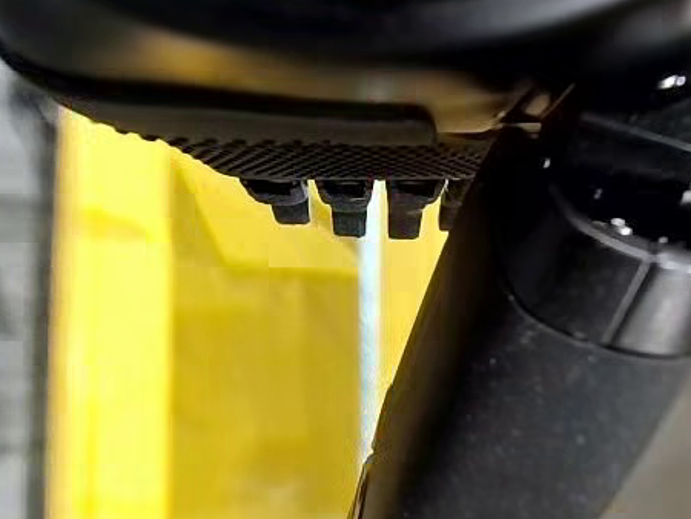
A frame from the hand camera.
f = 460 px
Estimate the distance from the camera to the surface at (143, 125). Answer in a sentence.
The surface at (143, 125) appears at a camera distance of 67 mm.
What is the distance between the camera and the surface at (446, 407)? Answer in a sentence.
The surface at (446, 407) lies at roughly 62 mm from the camera.
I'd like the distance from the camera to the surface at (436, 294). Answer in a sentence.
In camera coordinates, the surface at (436, 294) has a depth of 65 mm.
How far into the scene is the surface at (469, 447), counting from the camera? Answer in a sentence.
The surface at (469, 447) lies at roughly 62 mm from the camera.
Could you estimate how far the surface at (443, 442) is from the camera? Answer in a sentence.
From the viewpoint of this photo, the surface at (443, 442) is 63 mm away.
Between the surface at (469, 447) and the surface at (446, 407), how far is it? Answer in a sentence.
The vector from the surface at (446, 407) to the surface at (469, 447) has a length of 6 mm.
